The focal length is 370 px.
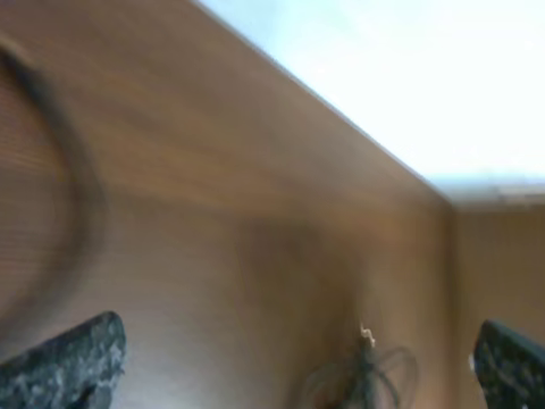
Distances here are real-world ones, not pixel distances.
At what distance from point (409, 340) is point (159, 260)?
606mm

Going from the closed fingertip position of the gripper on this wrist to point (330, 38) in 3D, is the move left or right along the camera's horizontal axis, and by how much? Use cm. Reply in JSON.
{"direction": "right", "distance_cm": 4.1}

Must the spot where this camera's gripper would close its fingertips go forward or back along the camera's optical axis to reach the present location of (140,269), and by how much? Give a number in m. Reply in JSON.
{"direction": "forward", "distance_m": 0.145}

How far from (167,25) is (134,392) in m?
0.239

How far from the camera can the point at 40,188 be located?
19.6 centimetres

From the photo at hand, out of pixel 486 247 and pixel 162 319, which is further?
pixel 486 247

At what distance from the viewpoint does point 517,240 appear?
94.2 cm

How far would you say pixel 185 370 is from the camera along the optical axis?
0.870ft

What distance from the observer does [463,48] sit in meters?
0.308

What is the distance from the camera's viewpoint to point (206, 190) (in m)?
0.283

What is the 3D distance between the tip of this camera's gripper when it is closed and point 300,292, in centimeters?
29.7

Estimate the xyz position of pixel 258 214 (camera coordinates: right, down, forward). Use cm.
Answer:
(-1.2, 0.9, 33.2)

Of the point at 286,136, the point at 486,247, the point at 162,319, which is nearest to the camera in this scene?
the point at 162,319

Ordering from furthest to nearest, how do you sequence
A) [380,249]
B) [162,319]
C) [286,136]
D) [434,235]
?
[434,235] > [380,249] > [286,136] > [162,319]

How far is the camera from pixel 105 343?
8.9cm

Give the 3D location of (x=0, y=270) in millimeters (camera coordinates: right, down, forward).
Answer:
(-125, 31, 182)

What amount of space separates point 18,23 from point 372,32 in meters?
0.235

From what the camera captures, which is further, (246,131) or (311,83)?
(311,83)

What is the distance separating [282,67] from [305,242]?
18.0 centimetres

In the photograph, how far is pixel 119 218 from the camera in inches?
9.02

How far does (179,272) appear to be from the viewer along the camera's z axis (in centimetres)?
26.3

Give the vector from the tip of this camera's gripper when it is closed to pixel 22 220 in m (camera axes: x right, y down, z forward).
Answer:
(-0.129, -0.026, 0.095)

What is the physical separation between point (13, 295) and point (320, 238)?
29.4 cm

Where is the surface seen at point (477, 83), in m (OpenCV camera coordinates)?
(0.218, -0.129, 0.372)

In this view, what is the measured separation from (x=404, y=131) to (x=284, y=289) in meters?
0.312

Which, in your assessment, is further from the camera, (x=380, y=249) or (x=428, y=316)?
(x=428, y=316)

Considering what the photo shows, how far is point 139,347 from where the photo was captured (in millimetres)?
237
